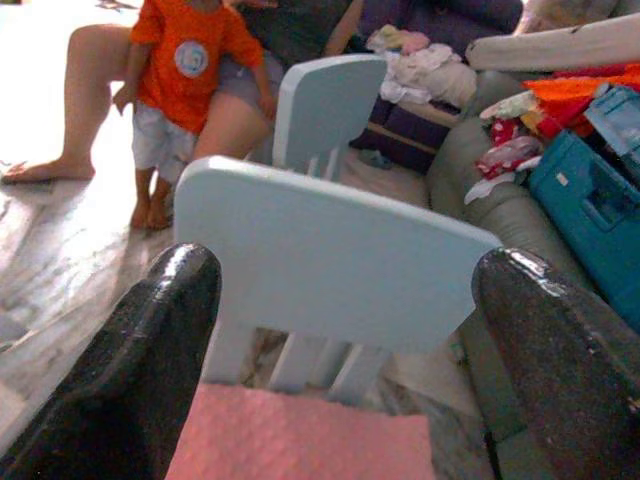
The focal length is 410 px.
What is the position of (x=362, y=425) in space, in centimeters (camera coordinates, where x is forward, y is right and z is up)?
(54.2, 5.3, -24.6)

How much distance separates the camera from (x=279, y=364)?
545 mm

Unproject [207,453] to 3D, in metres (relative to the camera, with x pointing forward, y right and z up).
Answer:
(0.450, -0.129, -0.236)

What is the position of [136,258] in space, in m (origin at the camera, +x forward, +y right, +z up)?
(1.076, -0.498, -0.043)

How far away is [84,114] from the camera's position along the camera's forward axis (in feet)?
3.45

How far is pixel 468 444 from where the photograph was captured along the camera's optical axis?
3.325ft

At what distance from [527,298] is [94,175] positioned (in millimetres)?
1395

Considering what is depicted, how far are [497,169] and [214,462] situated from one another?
3.653 ft

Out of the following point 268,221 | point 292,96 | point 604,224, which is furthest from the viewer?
point 604,224

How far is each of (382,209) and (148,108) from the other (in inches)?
34.25

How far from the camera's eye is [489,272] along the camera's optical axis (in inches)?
3.89

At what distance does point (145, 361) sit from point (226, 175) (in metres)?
0.31

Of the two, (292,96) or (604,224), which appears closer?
(292,96)

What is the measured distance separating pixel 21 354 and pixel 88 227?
1.248 feet

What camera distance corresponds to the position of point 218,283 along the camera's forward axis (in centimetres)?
10.4

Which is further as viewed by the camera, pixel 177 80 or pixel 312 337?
pixel 177 80

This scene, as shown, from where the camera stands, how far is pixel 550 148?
1.12 meters

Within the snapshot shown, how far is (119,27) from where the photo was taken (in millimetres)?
963

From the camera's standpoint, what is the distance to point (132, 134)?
3.545ft

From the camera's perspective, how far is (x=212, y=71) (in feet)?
3.39

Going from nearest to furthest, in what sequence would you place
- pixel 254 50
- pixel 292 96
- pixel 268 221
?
pixel 268 221 < pixel 292 96 < pixel 254 50

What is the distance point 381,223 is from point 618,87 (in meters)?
0.99

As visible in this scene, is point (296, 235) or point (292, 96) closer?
point (296, 235)
